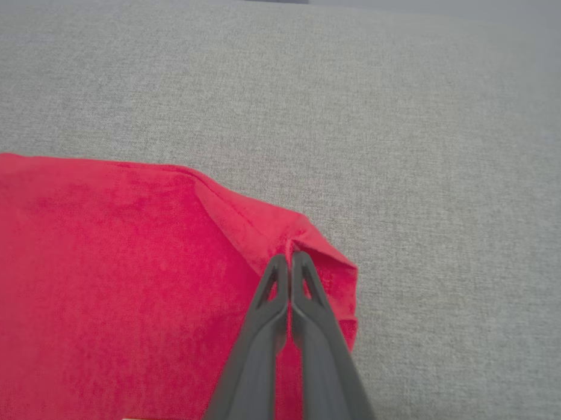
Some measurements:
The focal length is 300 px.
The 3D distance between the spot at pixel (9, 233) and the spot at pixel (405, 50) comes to 10 inches.
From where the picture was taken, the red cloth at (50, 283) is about 5 inches away.
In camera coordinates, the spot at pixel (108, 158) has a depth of 6 inches.
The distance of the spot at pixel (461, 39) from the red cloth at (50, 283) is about 12 inches.
